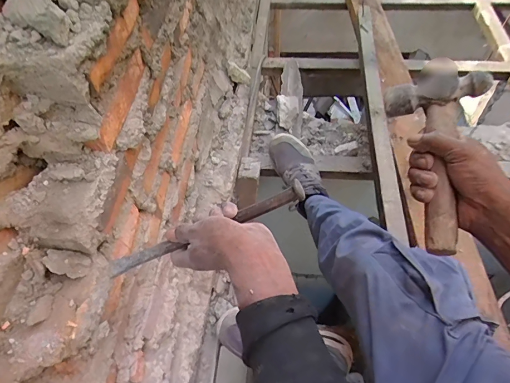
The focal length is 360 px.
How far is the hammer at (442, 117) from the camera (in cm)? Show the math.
Edges: (472, 71), (431, 254)
True size across the view: about 21.6 cm
Size in the image = sqrt((472 - 431)^2 + (254 - 71)^2) = 188 px
Depth = focal length * true size / size in the image = 360 * 21.6 / 188 = 41.4 cm
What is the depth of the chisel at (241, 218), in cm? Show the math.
Edges: (109, 274), (302, 188)
True size across the view: about 26.6 cm
Size in the image = sqrt((302 - 109)^2 + (274 - 188)^2) = 211 px
Depth = focal length * true size / size in the image = 360 * 26.6 / 211 = 45.4 cm
